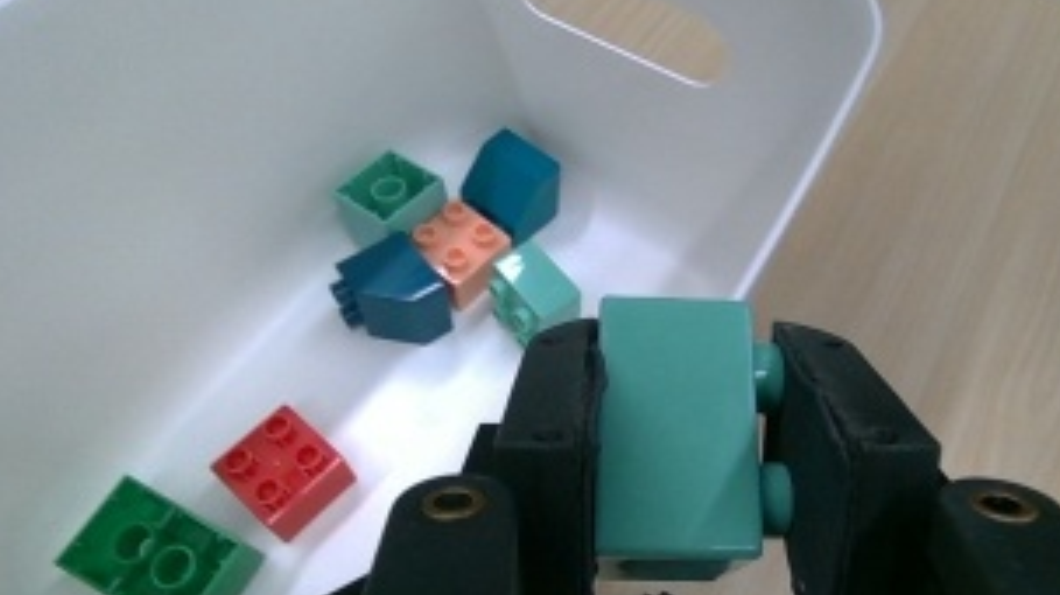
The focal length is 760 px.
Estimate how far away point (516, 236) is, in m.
0.317
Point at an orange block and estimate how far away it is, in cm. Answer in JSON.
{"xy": [463, 250], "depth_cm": 29.5}
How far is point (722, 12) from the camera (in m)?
0.238
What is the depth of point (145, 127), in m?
0.223
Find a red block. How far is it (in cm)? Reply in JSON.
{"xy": [285, 467], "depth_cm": 25.2}
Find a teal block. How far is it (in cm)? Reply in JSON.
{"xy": [676, 432], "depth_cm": 8.3}
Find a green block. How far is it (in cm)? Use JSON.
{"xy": [159, 547], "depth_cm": 23.3}
